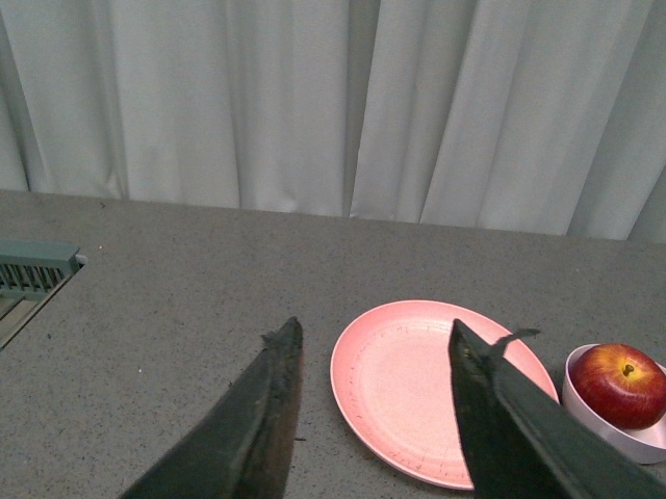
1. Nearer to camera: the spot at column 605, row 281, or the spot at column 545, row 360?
spot at column 545, row 360
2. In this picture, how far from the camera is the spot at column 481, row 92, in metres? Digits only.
0.611
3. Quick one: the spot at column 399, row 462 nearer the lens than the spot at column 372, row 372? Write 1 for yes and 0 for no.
1
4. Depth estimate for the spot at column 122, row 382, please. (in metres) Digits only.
0.426
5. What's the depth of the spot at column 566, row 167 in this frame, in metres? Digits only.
0.677
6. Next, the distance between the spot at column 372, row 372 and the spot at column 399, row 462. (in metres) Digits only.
0.102
